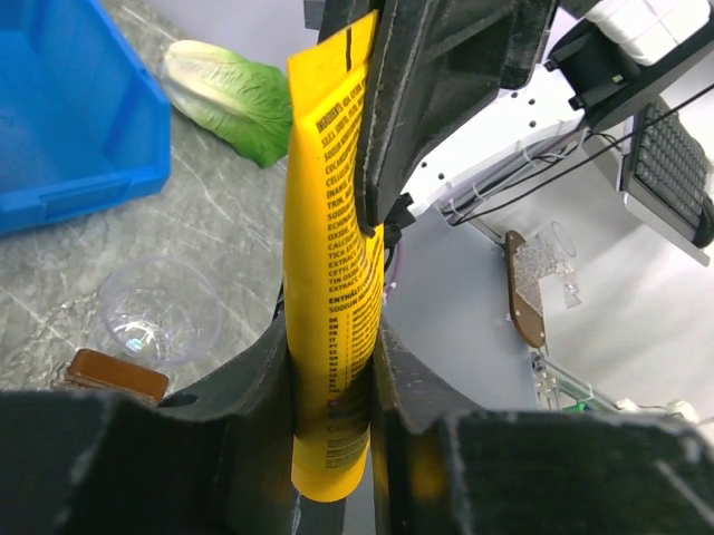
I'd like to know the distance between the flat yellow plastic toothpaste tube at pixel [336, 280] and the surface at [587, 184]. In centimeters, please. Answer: About 92.5 cm apart.
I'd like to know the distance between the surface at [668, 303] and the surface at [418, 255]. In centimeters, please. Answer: About 85.3 cm apart.
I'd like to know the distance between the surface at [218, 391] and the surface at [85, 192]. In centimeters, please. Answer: About 34.8 cm apart.
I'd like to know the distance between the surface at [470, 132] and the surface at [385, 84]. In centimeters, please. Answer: About 38.8 cm apart.
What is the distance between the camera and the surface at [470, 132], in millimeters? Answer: The surface at [470, 132] sits about 438 mm away.
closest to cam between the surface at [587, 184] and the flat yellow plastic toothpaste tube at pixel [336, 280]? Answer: The flat yellow plastic toothpaste tube at pixel [336, 280].
